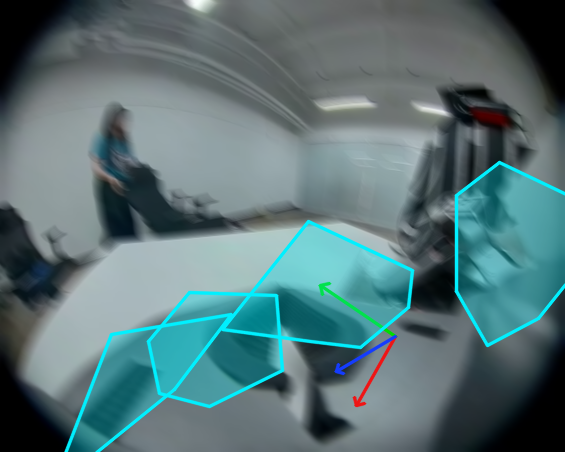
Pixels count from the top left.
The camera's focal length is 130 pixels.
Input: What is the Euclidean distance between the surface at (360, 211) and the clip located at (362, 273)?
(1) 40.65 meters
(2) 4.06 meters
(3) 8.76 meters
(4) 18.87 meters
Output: (2)
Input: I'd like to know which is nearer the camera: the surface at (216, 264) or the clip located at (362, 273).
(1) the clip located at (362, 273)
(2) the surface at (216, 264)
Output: (1)
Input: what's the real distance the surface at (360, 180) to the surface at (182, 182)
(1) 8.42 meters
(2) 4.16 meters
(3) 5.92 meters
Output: (2)
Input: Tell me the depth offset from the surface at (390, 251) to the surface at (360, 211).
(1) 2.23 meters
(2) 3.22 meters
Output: (2)
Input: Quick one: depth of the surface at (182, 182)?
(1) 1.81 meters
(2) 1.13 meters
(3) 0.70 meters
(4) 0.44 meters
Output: (1)
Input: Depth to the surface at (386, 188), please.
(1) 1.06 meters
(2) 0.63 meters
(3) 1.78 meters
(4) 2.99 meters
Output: (4)
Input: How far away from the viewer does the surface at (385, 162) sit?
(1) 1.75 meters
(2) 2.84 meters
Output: (2)
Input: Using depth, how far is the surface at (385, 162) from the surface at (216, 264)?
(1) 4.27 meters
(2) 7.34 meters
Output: (1)
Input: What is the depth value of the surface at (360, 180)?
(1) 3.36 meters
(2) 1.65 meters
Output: (1)
